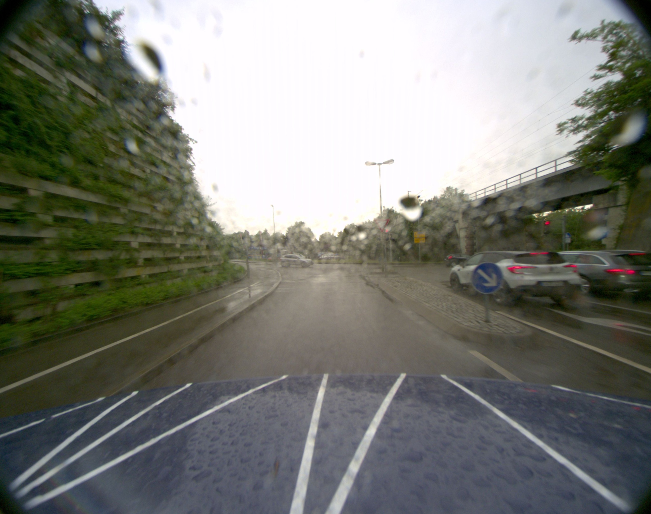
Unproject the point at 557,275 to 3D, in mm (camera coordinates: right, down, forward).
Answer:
(5675, 398, 5625)

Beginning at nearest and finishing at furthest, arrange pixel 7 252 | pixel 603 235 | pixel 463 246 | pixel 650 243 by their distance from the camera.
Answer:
pixel 7 252 → pixel 650 243 → pixel 603 235 → pixel 463 246

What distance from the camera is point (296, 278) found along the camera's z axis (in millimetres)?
15863

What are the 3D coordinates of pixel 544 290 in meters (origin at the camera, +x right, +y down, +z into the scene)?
(5.40, 0.76, 5.68)

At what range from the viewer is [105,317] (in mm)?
5672

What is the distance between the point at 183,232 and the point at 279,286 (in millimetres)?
5369

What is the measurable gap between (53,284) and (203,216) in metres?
9.94

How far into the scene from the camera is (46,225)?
550 cm

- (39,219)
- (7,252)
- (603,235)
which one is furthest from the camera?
(603,235)

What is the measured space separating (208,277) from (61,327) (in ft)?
24.9

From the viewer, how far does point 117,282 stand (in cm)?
704

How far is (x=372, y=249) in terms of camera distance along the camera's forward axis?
40576mm

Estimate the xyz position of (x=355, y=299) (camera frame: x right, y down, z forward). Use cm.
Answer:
(108, 151, 859)

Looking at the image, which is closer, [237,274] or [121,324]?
[121,324]

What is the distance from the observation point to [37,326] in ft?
15.1

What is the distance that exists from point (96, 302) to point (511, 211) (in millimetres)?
40290

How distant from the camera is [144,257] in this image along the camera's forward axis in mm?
8244

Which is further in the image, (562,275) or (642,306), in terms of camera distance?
(642,306)

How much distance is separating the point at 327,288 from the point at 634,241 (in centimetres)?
1467

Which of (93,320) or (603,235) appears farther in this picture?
(603,235)

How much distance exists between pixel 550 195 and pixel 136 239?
3209 cm

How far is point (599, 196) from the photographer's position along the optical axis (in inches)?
799

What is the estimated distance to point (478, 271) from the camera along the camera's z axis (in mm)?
7608
